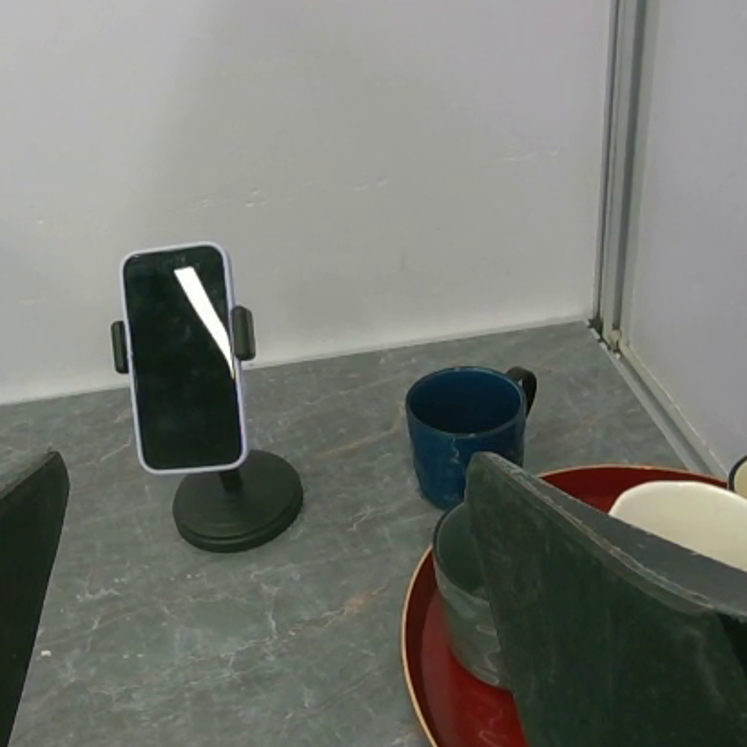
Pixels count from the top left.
Input: Which way in the frame, right or left, does the phone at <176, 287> need to be nudged to align with the gripper?
Output: right
Input: Which vertical direction in the frame gets the phone over to the black stand at <236, 508>?
Output: down
Input: gripper right or left of the black stand at <236, 508>?
Output: right
